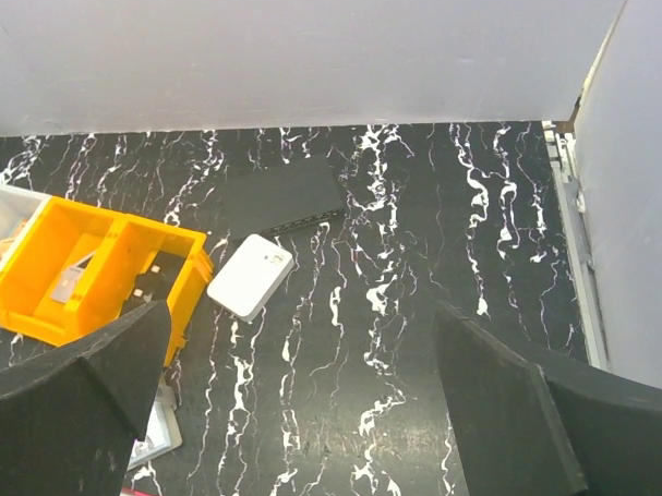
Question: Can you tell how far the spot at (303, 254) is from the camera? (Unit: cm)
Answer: Close to 63.8 centimetres.

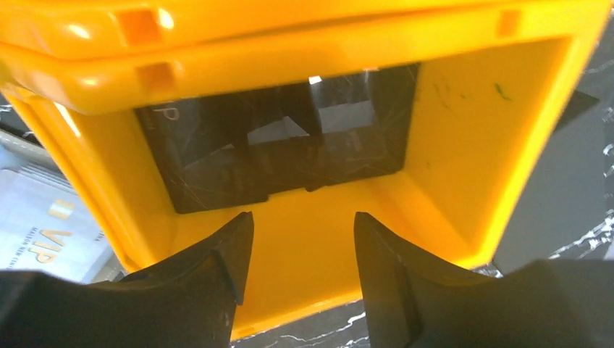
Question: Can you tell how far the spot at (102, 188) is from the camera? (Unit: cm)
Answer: Close to 11.3 centimetres.

